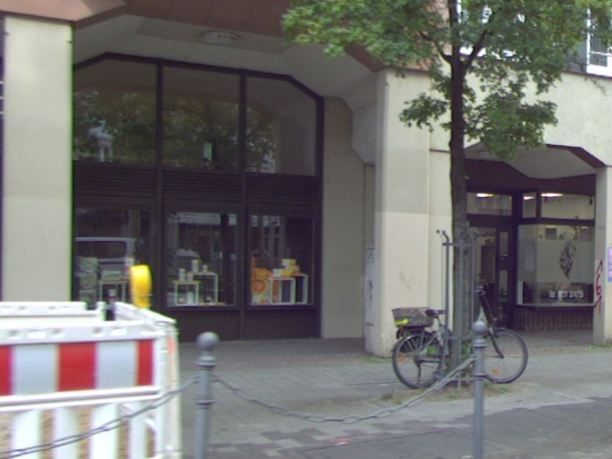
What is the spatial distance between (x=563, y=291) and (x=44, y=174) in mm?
10262

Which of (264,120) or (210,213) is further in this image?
(264,120)

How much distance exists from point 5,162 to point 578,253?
10.8m

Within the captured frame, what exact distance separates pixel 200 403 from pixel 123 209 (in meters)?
6.53

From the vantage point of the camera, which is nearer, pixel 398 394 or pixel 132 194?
pixel 398 394

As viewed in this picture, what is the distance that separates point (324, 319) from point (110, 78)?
5.90m

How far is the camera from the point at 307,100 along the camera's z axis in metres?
16.5

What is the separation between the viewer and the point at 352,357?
39.2 feet

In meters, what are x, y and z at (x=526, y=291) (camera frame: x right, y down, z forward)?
(5.51, 1.47, 20.06)

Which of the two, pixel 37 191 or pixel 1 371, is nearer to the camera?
pixel 1 371

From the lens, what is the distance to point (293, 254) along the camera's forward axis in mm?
15217

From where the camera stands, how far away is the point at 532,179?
16112 mm

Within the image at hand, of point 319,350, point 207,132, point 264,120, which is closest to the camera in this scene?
point 319,350

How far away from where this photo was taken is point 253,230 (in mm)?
15001

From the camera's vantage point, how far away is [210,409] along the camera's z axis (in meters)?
8.02

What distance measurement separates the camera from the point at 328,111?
48.8 feet

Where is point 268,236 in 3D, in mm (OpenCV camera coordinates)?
(-625, 121, 15077)

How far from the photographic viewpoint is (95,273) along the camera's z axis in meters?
13.9

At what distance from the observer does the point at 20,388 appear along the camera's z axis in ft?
14.9

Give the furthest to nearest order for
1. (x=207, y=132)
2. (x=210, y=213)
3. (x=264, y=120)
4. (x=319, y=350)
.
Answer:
(x=207, y=132) → (x=264, y=120) → (x=210, y=213) → (x=319, y=350)

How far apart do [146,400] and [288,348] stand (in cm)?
441

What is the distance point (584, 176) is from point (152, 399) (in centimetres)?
1110

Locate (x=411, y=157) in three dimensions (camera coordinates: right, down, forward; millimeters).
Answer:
(1589, -1048, 12395)
